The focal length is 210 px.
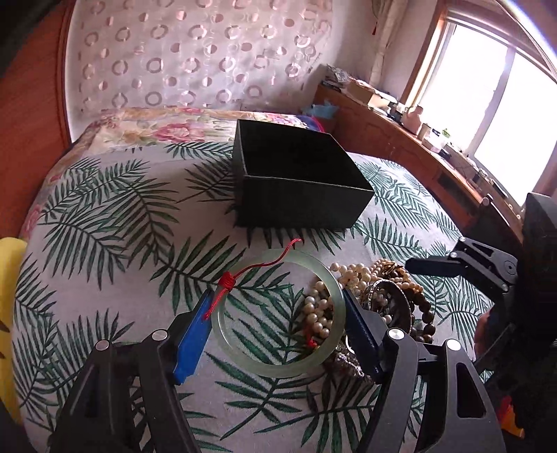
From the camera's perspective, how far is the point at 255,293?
6.24 inches

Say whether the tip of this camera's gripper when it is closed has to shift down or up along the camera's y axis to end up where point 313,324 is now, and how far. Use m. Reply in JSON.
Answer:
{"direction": "down", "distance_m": 0.029}

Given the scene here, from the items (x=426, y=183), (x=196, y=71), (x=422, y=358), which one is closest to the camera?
(x=422, y=358)

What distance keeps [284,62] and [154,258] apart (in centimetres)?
212.0

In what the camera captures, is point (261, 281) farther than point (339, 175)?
No

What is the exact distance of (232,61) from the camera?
4.492ft

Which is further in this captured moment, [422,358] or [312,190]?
[312,190]

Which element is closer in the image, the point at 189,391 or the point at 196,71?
the point at 189,391

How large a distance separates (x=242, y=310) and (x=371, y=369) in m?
0.102

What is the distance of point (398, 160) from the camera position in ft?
4.139

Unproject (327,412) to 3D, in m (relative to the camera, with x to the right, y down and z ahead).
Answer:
(0.034, 0.121, 0.108)

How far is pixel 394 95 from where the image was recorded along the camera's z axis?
1.473m

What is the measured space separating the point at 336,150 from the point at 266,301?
0.203 meters

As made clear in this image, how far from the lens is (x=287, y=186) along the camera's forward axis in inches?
6.56

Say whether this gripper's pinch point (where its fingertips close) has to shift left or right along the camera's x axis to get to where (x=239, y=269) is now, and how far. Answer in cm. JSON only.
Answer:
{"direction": "left", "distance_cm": 2.2}

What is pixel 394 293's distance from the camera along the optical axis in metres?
0.163

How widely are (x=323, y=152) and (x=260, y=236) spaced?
15.8cm

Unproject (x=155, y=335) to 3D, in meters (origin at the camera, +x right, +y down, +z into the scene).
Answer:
(-0.050, 0.040, 0.070)

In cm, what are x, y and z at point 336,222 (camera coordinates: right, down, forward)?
(6.1, -1.5, 21.6)

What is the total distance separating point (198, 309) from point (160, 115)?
128.5 centimetres

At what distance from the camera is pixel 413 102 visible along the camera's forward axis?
4.554 feet

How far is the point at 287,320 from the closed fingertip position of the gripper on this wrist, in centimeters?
3.4

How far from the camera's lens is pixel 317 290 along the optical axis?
165 mm

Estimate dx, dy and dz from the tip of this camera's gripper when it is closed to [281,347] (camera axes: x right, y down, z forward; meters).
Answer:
(0.002, 0.042, 0.005)

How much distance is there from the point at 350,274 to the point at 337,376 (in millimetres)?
85

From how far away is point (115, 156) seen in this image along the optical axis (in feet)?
0.728

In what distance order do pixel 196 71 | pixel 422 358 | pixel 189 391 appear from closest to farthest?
pixel 422 358, pixel 189 391, pixel 196 71
